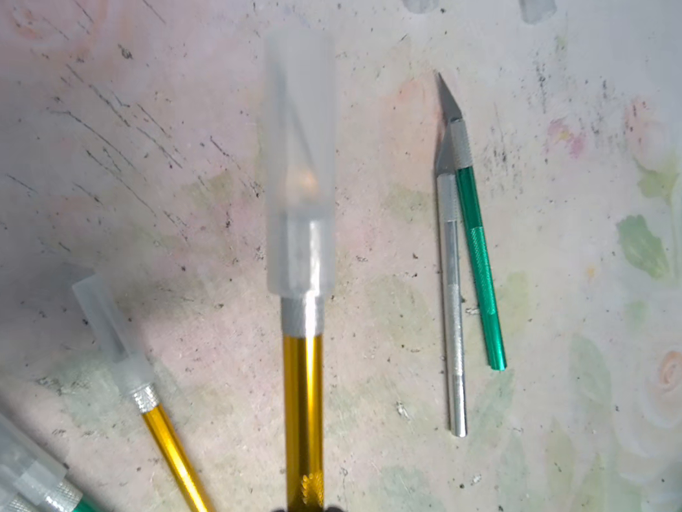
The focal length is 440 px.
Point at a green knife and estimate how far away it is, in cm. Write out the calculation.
Pixel: (468, 197)
Edges: (449, 89), (500, 369)
Size in pixels = √((500 - 449)² + (369 - 89)²) = 285 px
Real size ≈ 12.4 cm
Depth = focal length · real size / size in pixels = 440 · 12.4 / 285 = 19.1 cm
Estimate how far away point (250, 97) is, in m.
0.167
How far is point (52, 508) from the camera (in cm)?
14.2
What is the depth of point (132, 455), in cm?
15.5
